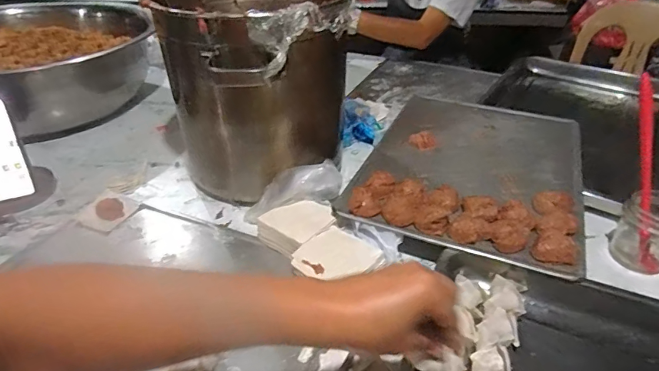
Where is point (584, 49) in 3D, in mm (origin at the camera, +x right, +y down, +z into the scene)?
(999, -533, 1688)

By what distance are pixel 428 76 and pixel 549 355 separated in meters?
0.841

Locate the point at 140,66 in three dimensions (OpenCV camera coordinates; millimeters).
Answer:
(-440, -277, 1007)

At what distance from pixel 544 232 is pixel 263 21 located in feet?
1.445

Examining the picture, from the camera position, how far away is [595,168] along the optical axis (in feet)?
3.405

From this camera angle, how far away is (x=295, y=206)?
0.637m

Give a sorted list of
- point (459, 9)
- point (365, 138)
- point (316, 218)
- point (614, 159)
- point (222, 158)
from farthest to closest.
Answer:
point (459, 9)
point (614, 159)
point (365, 138)
point (222, 158)
point (316, 218)

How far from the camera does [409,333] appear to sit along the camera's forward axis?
0.309m

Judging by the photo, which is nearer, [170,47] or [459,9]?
[170,47]

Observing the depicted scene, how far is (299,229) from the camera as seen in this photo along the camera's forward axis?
602 mm

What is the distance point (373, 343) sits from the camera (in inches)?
11.98

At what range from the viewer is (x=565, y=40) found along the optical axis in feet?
6.115

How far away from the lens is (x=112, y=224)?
25.98 inches

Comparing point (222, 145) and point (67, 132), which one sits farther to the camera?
point (67, 132)

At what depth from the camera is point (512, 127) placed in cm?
83.3

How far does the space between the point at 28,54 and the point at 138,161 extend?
38.0 cm

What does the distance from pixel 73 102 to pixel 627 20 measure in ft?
6.118

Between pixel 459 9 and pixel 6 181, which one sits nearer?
pixel 6 181

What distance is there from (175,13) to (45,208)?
15.62 inches

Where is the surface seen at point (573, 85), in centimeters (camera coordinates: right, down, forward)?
(63.9, -26.2, 112.7)

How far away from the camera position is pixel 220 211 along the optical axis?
686 mm

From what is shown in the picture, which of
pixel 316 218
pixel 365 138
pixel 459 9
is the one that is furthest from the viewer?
pixel 459 9

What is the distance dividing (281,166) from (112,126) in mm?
479
